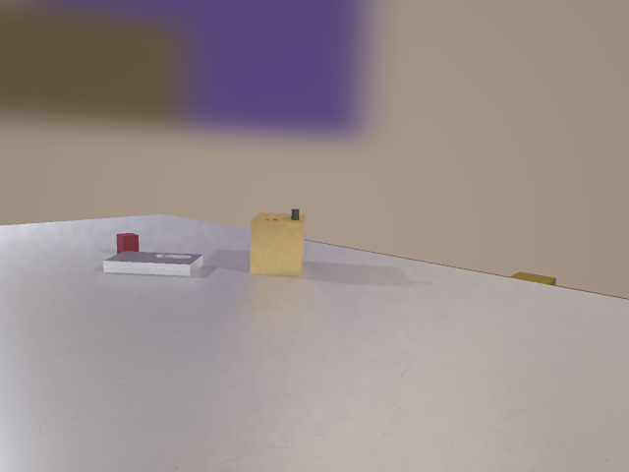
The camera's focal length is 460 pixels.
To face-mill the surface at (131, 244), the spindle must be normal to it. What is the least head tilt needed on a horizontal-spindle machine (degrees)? 0 degrees
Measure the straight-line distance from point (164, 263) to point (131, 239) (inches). 5.1 inches
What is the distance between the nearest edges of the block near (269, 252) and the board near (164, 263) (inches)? 2.8 inches
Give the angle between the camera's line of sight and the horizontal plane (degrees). 9 degrees
